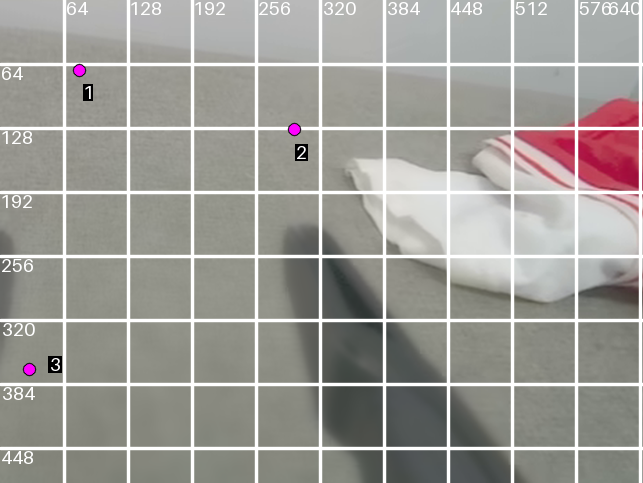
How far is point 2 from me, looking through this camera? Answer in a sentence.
Relative to the camera, point 2 sits at a depth of 37.2 cm.
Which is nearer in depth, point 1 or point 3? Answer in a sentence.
Between point 1 and point 3, the one that comes first in depth is point 3.
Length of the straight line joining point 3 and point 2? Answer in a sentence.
In the real scene, point 3 and point 2 are separated by 20.5 cm, point to point.
